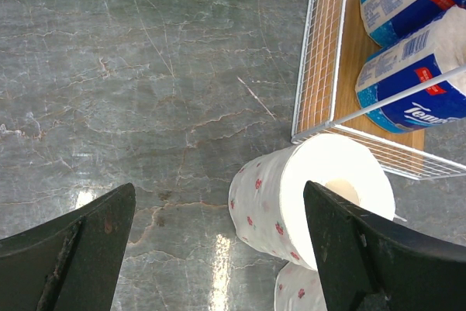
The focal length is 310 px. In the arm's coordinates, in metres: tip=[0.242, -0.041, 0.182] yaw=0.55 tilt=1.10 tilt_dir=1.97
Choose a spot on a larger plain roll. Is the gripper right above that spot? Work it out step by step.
Larger plain roll: at (267, 189)
Where the gripper would land: (172, 203)
Gap right in the picture ≈ 0.062 m
Gap up in the picture ≈ 0.008 m
Picture right, in the arm's axes = (cos(yaw), sin(yaw)) = (cos(0.55), sin(0.55)) = (0.853, 0.523)
Picture up, in the arm's axes = (-sin(yaw), cos(yaw)) = (-0.523, 0.853)
Move = gap right × picture right + gap up × picture up = 0.062 × (0.853, 0.523) + 0.008 × (-0.523, 0.853) = (0.049, 0.039) m
New position = tip + move = (0.242, -0.041) + (0.049, 0.039) = (0.291, -0.002) m
Distance to move = √(0.049² + 0.039²) = 0.063 m
Lined up (within 0.02 m)? 0.063 ≥ 0.02, so no
